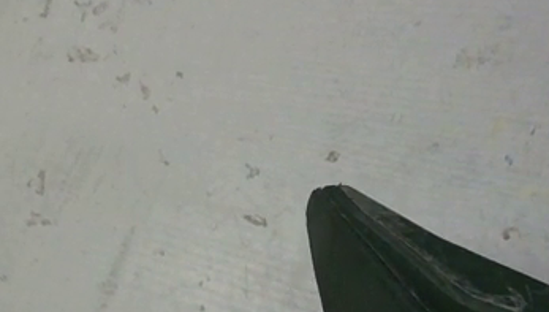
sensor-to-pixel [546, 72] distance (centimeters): 31.5
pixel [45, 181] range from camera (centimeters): 35.2
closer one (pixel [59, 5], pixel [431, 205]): pixel [431, 205]
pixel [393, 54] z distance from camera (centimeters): 33.5
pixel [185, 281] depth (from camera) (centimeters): 31.3
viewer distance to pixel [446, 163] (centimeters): 30.8
